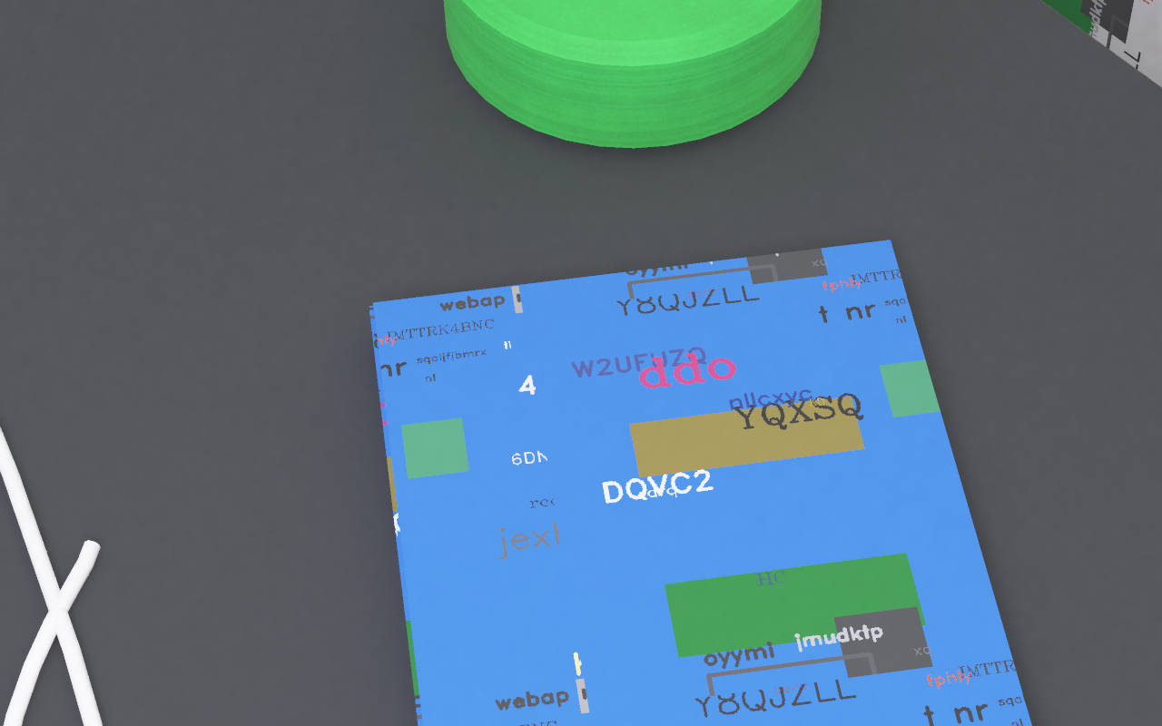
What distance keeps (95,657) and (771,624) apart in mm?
139

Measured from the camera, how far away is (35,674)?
1.722ft

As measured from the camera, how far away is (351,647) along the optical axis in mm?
530

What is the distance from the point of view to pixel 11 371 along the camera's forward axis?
1.899ft

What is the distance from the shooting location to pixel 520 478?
0.543 meters

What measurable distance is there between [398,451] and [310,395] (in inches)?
1.35

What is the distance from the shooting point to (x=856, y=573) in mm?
526

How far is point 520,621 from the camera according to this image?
0.521 m

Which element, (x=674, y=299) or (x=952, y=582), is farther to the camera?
(x=674, y=299)

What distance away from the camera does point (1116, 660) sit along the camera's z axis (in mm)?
524

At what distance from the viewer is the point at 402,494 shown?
1.776ft

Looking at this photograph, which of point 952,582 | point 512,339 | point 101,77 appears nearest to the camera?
point 952,582

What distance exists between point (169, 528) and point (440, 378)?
6.6 centimetres

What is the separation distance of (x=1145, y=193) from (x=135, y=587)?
0.820ft

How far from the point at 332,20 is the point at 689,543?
190 millimetres

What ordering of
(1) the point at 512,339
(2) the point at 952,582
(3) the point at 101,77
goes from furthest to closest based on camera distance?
(3) the point at 101,77 > (1) the point at 512,339 > (2) the point at 952,582

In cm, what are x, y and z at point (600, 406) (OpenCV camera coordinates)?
(0.4, 0.9, 55.5)

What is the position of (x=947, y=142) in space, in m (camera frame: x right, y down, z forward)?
(0.087, -0.053, 0.617)

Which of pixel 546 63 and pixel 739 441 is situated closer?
pixel 739 441

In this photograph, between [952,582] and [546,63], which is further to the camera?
[546,63]

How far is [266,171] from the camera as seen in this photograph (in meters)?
0.616

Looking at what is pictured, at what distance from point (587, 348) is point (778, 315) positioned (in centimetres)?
4.3

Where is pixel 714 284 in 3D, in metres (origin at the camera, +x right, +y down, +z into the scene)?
(0.030, -0.018, 0.576)
